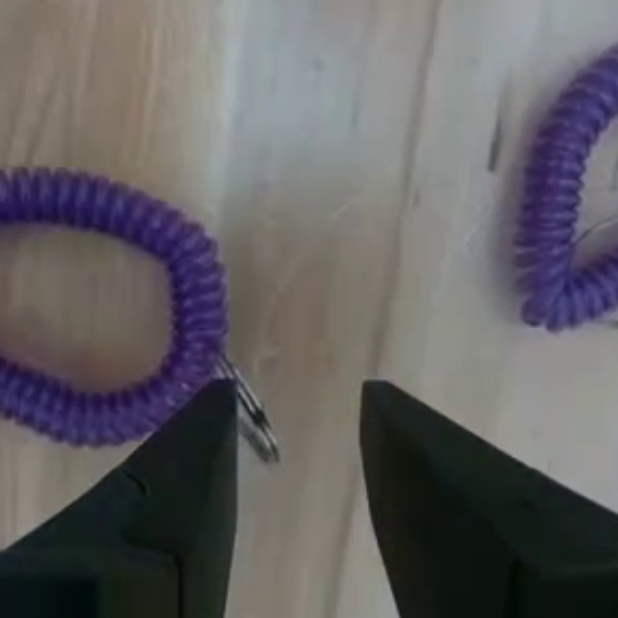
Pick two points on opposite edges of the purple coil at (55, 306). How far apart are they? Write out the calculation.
Physical size ≈ 4.4 cm
Endpoints: (8, 416), (110, 181)
Apparent size = √((110 - 8)² + (416 - 181)²) = 256 px
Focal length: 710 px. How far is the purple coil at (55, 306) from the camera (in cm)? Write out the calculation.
Depth = focal length · physical size / apparent size = 710 · 4.4 / 256 = 12.2 cm
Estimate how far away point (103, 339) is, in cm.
12.6
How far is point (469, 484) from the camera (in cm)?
7.1
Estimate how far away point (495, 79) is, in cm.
12.9
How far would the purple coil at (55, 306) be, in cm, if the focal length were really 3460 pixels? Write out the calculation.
Depth = focal length · physical size / apparent size = 3460 · 4.4 / 256 = 59.5 cm
